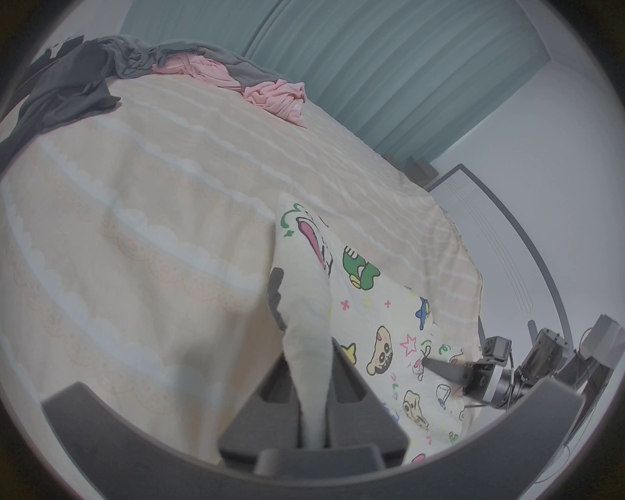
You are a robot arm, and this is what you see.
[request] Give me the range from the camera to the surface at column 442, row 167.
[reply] The depth is 44.1 in.
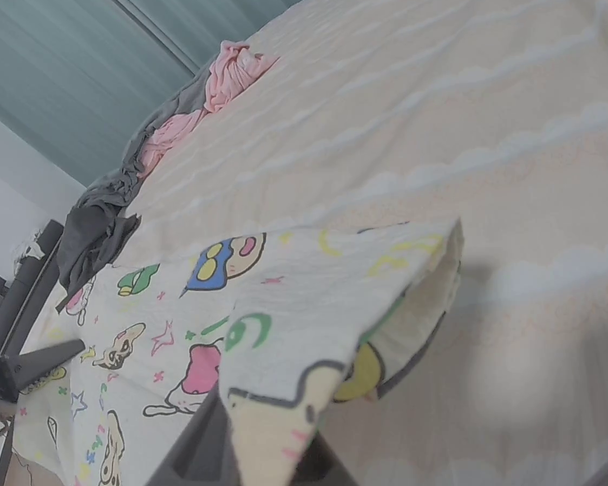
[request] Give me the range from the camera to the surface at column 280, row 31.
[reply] The depth is 28.0 in.
